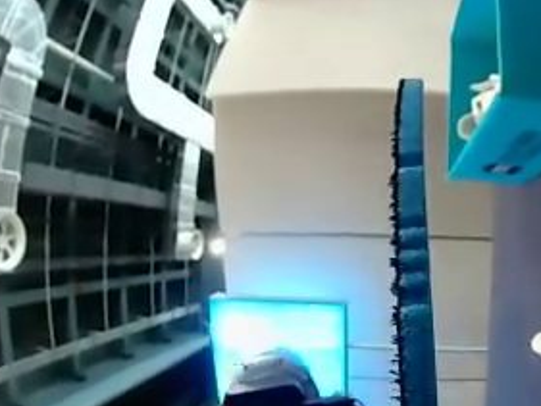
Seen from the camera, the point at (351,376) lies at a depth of 1.80 m.
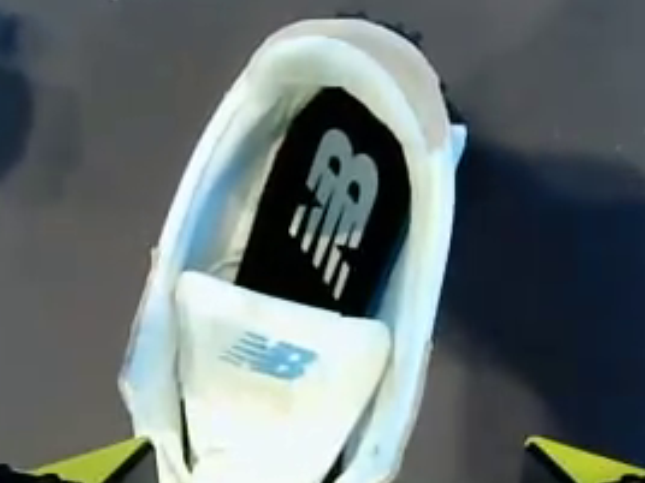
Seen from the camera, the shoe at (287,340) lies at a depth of 0.14 m.
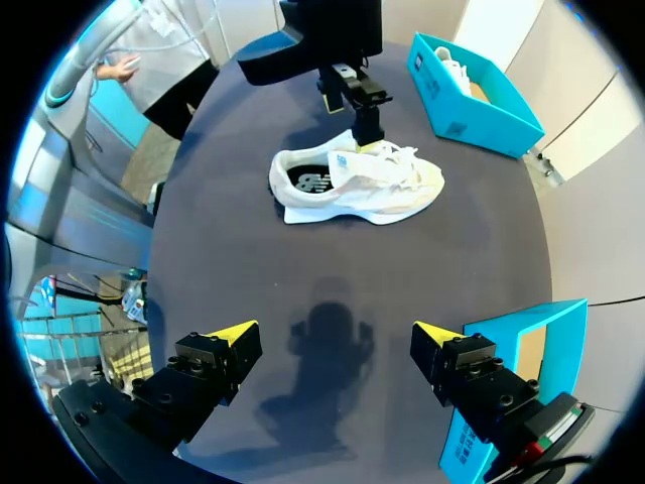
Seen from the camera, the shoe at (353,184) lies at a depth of 0.26 m.
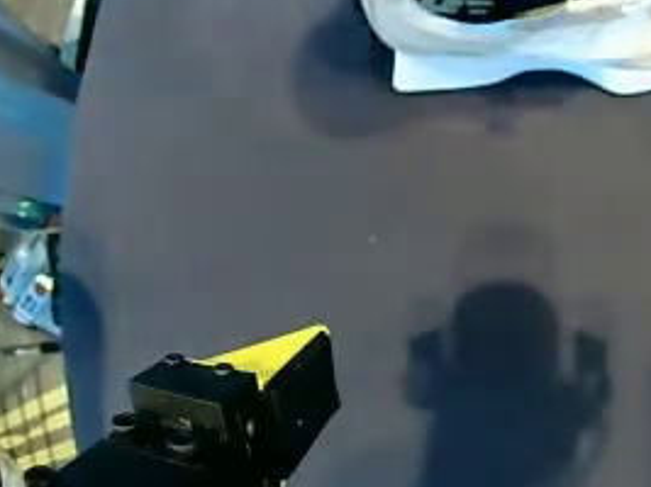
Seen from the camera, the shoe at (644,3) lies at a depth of 0.21 m.
